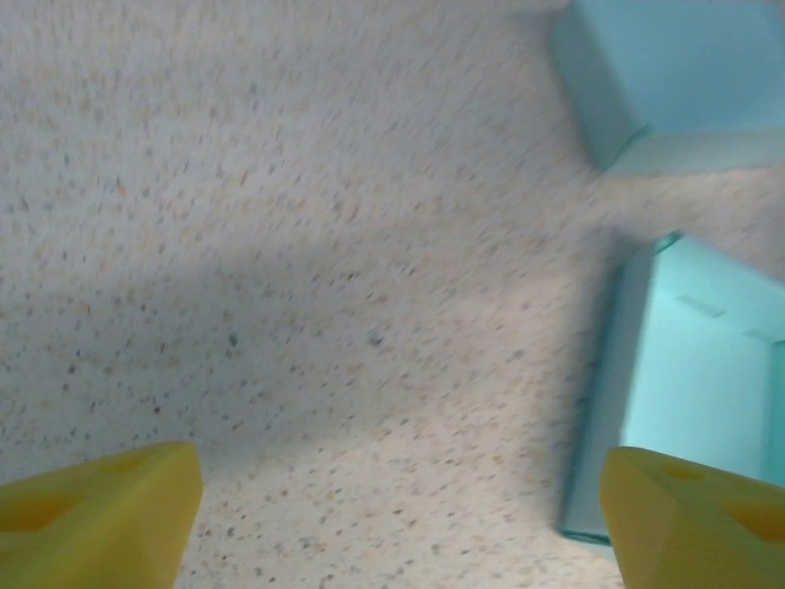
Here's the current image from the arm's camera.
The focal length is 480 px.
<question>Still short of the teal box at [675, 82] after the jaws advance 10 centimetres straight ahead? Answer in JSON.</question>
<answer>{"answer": true}</answer>
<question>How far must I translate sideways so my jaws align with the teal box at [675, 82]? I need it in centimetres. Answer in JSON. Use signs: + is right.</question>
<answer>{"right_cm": 15.7}</answer>
